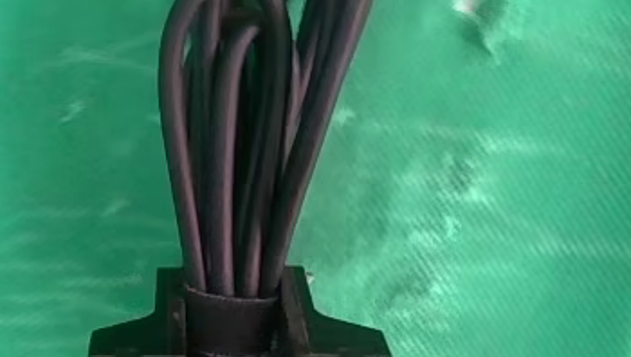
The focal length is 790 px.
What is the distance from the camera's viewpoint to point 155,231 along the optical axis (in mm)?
174

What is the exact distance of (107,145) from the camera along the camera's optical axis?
17.1cm

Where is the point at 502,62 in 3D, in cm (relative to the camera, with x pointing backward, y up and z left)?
(-18.5, 2.5, -4.0)

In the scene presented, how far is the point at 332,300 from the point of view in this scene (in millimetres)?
188

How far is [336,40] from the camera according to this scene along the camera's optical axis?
0.15 metres

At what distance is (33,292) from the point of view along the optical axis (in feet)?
0.57

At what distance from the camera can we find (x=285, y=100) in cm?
15.2

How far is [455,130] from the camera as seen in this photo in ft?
0.61

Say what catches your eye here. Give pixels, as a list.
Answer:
- cable (258, 109)

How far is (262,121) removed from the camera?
0.15m

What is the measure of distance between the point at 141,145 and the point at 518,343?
0.333 feet

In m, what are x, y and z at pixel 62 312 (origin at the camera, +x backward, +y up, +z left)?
(-0.174, -0.031, 0.059)

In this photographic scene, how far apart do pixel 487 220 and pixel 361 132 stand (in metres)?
0.04
